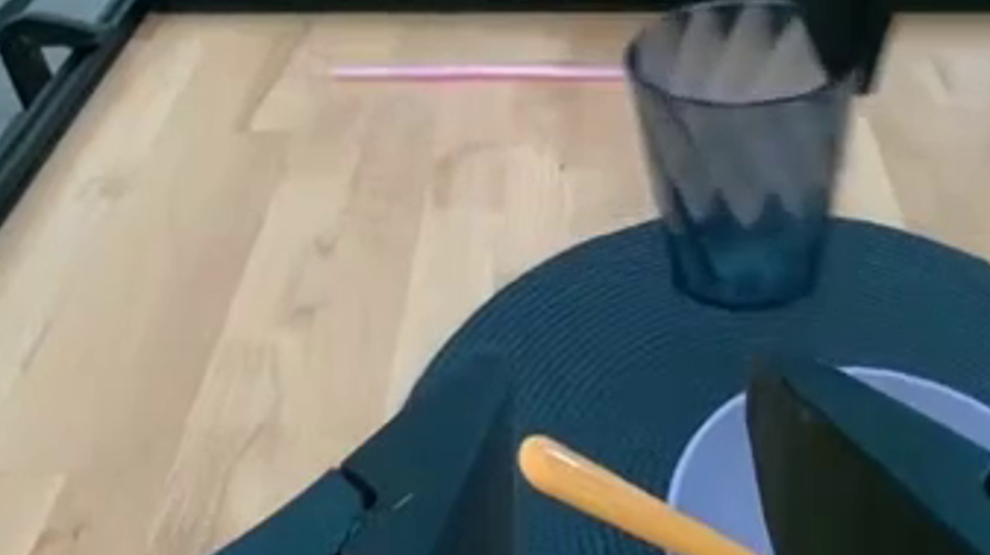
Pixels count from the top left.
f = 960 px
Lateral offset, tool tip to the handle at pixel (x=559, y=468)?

4 mm to the left

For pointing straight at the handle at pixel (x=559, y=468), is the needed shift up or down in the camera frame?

Down

